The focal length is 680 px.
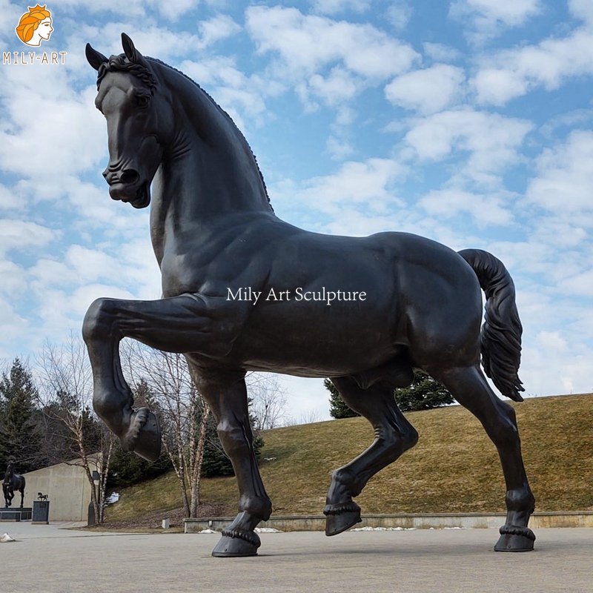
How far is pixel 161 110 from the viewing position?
4895 mm

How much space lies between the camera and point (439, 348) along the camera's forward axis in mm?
5082

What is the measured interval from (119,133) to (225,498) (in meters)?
23.6

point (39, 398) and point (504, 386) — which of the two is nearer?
point (504, 386)

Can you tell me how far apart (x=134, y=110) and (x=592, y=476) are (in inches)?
827

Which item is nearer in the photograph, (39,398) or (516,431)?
(516,431)

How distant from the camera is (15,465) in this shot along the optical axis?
41.6m

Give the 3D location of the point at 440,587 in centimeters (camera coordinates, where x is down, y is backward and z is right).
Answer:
(123, -287, 61)

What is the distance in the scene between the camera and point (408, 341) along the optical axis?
5184 millimetres

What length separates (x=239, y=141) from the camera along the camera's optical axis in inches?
213

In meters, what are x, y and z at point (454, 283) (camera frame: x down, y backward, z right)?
(-0.10, -5.33, 1.24)

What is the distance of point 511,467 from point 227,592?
322 cm

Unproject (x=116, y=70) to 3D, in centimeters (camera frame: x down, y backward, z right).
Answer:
(-159, -477, -126)

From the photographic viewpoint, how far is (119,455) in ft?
105

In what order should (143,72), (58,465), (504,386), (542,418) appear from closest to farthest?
1. (143,72)
2. (504,386)
3. (542,418)
4. (58,465)

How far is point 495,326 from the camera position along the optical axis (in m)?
5.82

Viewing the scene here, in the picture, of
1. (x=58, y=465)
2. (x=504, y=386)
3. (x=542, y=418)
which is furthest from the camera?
(x=58, y=465)

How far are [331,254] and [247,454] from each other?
166cm

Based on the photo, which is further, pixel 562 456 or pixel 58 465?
pixel 58 465

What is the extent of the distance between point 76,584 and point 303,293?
241cm

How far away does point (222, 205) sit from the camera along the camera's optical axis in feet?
16.4

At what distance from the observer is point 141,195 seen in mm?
4797

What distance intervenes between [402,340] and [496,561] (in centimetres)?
171
